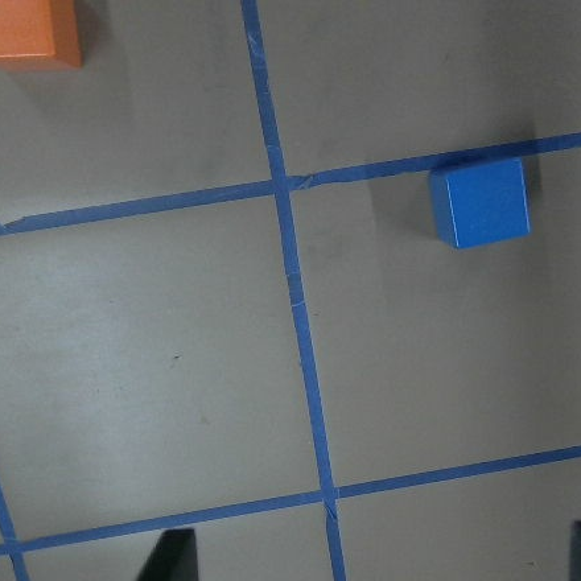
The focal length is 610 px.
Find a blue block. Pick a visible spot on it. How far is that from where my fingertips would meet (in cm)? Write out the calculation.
Where the fingertips would meet: pixel (380, 542), depth ≈ 16.0 cm
Blue block: pixel (479, 201), depth ≈ 38.2 cm
Forward = object depth - fingertip depth = 38.2 - 16.0 = 22.2 cm
Right of the fingertips ≈ 7.7 cm
Down from the fingertips ≈ -13.0 cm
Total distance = √(forward² + right² + down²) = √(22.2² + 7.7² + (-13.0)²) = 26.9 cm
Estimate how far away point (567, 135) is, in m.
0.42
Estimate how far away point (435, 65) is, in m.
0.41
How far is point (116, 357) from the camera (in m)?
0.44
